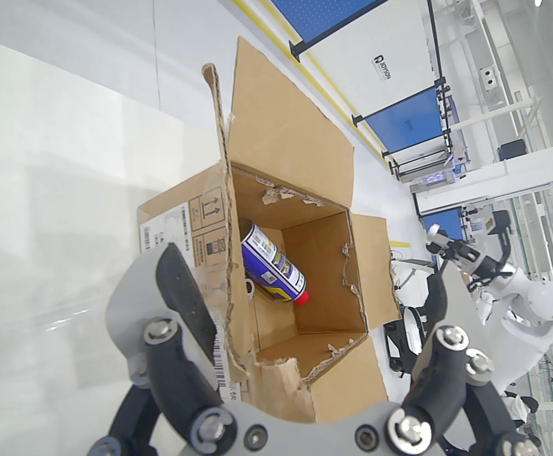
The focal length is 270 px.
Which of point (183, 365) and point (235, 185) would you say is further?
point (235, 185)

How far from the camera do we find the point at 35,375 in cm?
23.5

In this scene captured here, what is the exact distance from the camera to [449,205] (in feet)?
16.67

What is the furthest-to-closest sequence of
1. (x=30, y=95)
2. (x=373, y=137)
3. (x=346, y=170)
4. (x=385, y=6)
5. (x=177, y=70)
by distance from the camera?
(x=373, y=137) → (x=385, y=6) → (x=177, y=70) → (x=346, y=170) → (x=30, y=95)

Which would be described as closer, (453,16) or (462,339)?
(462,339)

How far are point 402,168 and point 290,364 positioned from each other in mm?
5415

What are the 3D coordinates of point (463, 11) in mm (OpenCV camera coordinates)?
(3166, -3772, 4211)

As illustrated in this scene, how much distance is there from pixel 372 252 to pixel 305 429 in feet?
1.63

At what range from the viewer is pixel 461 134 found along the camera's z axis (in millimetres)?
4852

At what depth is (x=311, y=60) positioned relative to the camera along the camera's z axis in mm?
2609

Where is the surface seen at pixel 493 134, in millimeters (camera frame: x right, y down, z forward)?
(4105, -1818, 4588)

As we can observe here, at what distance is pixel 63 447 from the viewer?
22.9 cm

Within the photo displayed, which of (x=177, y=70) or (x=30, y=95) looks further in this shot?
(x=177, y=70)

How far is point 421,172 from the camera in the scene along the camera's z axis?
15.781 ft

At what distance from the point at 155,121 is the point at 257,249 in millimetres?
235

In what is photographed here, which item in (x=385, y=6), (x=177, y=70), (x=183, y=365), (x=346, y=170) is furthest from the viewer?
(x=385, y=6)

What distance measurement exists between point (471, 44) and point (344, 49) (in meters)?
3.82

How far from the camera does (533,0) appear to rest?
3958 mm

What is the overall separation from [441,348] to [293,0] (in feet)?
8.49

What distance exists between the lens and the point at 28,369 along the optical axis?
0.767 feet

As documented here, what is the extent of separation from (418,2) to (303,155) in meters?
2.56

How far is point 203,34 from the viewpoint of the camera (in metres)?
1.53

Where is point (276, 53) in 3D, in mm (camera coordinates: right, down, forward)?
(-3, -1378, 2193)
